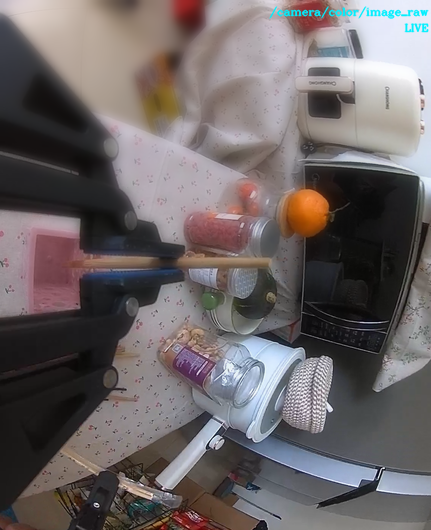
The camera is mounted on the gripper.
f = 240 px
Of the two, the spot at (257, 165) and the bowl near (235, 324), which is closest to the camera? the bowl near (235, 324)
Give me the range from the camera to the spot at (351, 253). approx. 17.1 inches
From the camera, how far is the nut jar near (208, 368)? approx. 12.9 inches
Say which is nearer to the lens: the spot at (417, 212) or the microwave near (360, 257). the spot at (417, 212)
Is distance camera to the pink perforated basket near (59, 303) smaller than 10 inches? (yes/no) yes
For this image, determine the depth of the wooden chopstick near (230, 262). approx. 5.1 inches
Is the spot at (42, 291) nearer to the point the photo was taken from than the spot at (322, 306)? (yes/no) yes
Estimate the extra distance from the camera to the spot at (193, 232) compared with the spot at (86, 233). approx. 11.8 inches
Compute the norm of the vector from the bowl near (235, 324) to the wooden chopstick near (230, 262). approx. 13.3 inches
